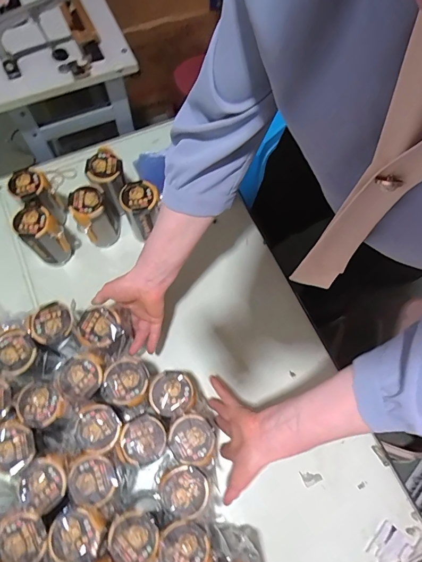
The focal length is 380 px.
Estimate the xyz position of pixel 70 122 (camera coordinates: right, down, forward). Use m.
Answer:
(-0.325, -0.368, 0.878)

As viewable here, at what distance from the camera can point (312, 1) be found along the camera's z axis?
25.7 cm

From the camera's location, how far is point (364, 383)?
16.63 inches

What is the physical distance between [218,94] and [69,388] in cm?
45.3

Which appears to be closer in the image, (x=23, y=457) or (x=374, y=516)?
(x=23, y=457)

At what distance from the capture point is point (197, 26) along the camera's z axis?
1.35 meters

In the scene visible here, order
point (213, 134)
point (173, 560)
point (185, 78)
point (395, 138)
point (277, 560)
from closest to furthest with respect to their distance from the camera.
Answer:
point (395, 138)
point (213, 134)
point (173, 560)
point (277, 560)
point (185, 78)

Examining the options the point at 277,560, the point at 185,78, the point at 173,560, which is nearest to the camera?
the point at 173,560

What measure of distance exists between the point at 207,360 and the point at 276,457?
0.27 metres

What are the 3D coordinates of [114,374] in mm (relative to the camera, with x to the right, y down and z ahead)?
(-147, 142, 575)

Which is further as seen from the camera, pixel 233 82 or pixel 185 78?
pixel 185 78

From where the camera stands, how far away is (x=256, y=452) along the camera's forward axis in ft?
1.60

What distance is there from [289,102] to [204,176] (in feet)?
0.52

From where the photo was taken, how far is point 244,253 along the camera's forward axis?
786 mm

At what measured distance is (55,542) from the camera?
500mm

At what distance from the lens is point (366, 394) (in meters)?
0.42

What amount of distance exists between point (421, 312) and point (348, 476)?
0.41 metres

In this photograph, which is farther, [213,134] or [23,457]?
[23,457]

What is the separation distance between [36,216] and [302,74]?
1.759ft

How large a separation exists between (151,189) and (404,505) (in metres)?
0.70

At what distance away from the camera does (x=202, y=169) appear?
457 millimetres

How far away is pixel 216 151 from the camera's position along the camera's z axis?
0.44 metres

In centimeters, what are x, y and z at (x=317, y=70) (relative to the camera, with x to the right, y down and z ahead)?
(8.2, -16.2, 29.1)
